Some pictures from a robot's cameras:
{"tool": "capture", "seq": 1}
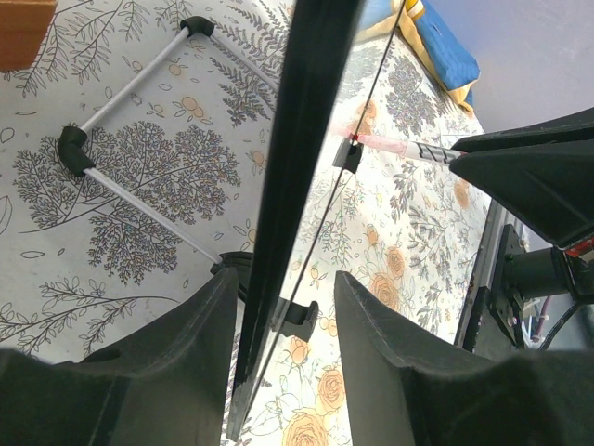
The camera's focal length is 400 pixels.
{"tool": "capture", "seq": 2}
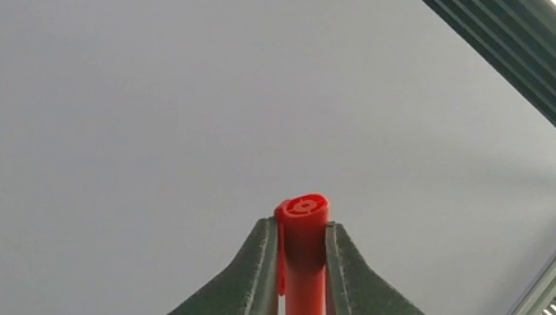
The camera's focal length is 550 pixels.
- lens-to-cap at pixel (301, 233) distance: 142mm.
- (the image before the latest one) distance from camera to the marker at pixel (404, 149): 237mm.
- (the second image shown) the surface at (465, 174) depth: 852mm.
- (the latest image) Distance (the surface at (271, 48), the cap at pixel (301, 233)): 719mm.
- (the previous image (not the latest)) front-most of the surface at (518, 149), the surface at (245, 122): The surface at (518, 149).
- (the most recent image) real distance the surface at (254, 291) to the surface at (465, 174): 816mm.
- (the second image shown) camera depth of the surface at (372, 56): 846mm.
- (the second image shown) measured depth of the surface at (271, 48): 837mm.
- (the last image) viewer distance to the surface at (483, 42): 3109mm.
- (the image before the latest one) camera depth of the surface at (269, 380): 239mm.
